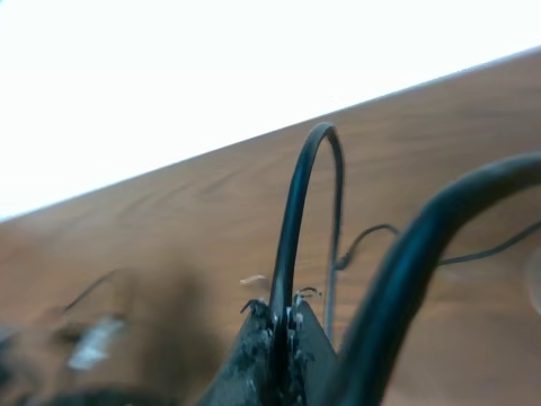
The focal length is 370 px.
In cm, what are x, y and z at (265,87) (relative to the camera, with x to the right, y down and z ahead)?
(-0.8, -18.2, 57.5)

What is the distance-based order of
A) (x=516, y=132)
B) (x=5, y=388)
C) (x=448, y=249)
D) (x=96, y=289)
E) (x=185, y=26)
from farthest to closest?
1. (x=96, y=289)
2. (x=185, y=26)
3. (x=516, y=132)
4. (x=448, y=249)
5. (x=5, y=388)

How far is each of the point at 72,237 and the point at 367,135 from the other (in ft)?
2.085

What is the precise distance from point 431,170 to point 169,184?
0.472m

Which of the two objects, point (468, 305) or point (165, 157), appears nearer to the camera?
point (468, 305)

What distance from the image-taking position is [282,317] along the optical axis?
0.087 meters

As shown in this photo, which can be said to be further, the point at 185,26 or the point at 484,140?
the point at 185,26

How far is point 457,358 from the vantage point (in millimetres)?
349

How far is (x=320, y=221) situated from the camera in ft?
1.662

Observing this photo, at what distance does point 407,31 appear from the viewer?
19.08 inches

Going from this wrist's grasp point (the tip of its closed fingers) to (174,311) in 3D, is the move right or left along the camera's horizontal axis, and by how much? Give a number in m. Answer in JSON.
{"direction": "left", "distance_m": 0.143}

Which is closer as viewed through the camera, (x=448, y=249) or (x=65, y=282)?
(x=448, y=249)

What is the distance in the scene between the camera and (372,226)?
46.6 cm

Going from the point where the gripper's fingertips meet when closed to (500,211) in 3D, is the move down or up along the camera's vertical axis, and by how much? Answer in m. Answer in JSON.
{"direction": "up", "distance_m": 0.025}

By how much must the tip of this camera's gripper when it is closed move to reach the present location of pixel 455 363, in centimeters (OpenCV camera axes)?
(17.7, 12.0, 25.2)

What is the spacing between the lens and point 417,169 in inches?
18.87

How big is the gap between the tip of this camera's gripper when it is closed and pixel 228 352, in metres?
0.407

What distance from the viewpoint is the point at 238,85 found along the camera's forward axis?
0.577 metres

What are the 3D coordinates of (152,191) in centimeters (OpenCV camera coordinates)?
(-23.4, -2.4, 72.8)

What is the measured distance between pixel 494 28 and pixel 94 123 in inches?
25.73

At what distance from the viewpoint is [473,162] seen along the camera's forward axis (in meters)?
0.447

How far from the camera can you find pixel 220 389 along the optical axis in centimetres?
6.2

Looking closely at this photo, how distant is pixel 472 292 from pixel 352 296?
127 millimetres

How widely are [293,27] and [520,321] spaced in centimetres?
43.2

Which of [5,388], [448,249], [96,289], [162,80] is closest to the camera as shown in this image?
[5,388]

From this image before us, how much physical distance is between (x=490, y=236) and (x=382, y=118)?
9.38 inches

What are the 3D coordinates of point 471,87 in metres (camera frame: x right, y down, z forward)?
(0.282, -0.162, 0.506)
